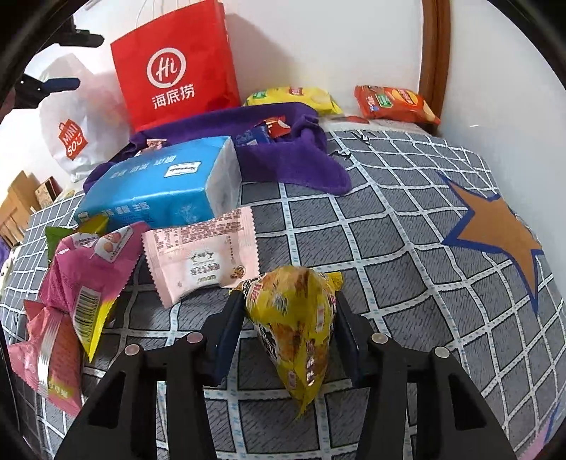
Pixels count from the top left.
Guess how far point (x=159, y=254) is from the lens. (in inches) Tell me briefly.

Along the camera's viewing axis, point (x=159, y=254) is 4.9 inches out.

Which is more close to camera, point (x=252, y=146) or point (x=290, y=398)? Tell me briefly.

Of point (x=290, y=398) and point (x=252, y=146), the one nearer the lens is point (x=290, y=398).

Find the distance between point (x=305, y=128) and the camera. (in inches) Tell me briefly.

From the lens, point (x=305, y=128) is about 8.7 inches away.

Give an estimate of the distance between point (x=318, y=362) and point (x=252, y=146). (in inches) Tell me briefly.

Between point (x=318, y=362) and point (x=252, y=146), the distance is 7.4 inches.

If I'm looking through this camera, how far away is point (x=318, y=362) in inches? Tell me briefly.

The z-distance from the camera to point (x=318, y=362) is 3.1 inches.

